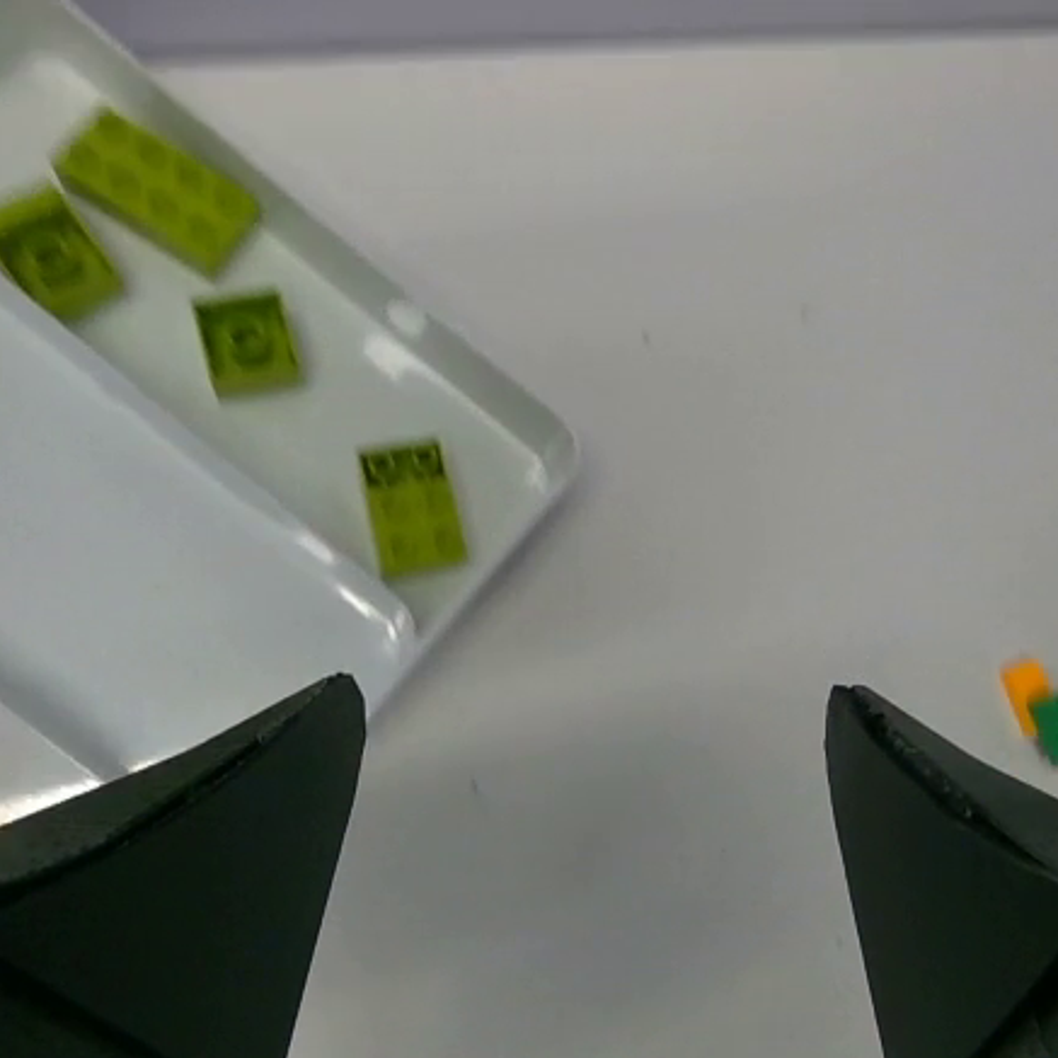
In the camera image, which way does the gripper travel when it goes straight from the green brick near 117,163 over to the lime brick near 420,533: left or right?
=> right
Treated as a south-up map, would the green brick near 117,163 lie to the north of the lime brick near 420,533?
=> no
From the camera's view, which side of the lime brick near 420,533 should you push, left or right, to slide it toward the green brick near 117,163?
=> right
